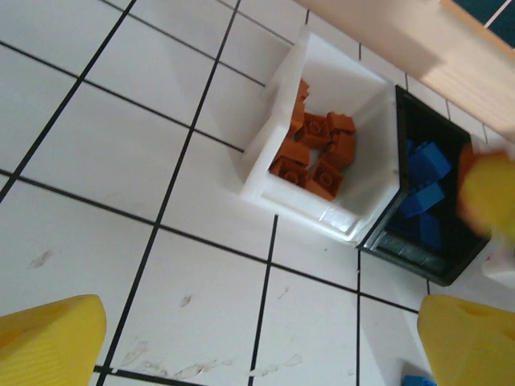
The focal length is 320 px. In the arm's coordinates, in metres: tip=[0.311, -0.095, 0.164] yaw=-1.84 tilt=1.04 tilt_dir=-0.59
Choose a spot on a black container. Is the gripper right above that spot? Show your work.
Black container: at (421, 125)
Going straight down, the gripper lands at: (152, 340)
Gap right in the image ≈ 0.253 m
Gap up in the image ≈ 0.231 m
Image right, in the arm's axes = (cos(yaw), sin(yaw)) = (cos(-1.84), sin(-1.84)) = (-0.266, -0.964)
Image up, in the arm's axes = (-sin(yaw), cos(yaw)) = (0.964, -0.266)
Move = gap right · image right + gap up · image up = 0.253 · (-0.266, -0.964) + 0.231 · (0.964, -0.266) = (0.155, -0.305) m
Goal = tip + move = (0.311, -0.095) + (0.155, -0.305) = (0.466, -0.400) m
Distance to move = √(0.155² + (-0.305)²) = 0.342 m
Lined up (within 0.02 m)? 0.342 ≥ 0.02, so no
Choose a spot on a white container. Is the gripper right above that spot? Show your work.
White container: at (344, 88)
Going straight down, the gripper lands at: (152, 340)
Gap right in the image ≈ 0.154 m
Gap up in the image ≈ 0.254 m
Image right, in the arm's axes = (cos(yaw), sin(yaw)) = (cos(-1.84), sin(-1.84)) = (-0.266, -0.964)
Image up, in the arm's axes = (-sin(yaw), cos(yaw)) = (0.964, -0.266)
Move = gap right · image right + gap up · image up = 0.154 · (-0.266, -0.964) + 0.254 · (0.964, -0.266) = (0.204, -0.216) m
Goal = tip + move = (0.311, -0.095) + (0.204, -0.216) = (0.515, -0.311) m
Distance to move = √(0.204² + (-0.216)²) = 0.297 m
Lined up (within 0.02 m)? 0.297 ≥ 0.02, so no
